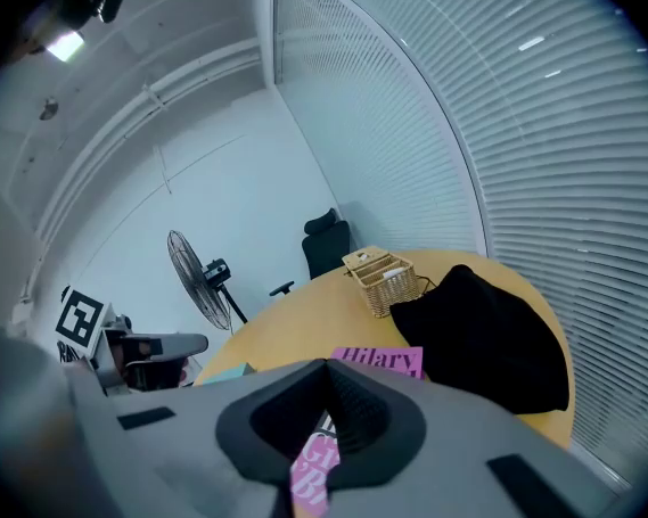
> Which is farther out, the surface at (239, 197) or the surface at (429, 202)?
surface at (239, 197)
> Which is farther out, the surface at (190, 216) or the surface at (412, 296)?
surface at (190, 216)
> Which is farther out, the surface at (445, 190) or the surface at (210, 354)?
surface at (210, 354)
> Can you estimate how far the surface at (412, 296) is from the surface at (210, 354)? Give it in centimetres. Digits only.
210.2
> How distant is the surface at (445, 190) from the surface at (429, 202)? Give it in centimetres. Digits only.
8.4
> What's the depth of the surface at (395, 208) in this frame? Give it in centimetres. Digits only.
72.4
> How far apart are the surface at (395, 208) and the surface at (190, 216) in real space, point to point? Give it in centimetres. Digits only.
171.4
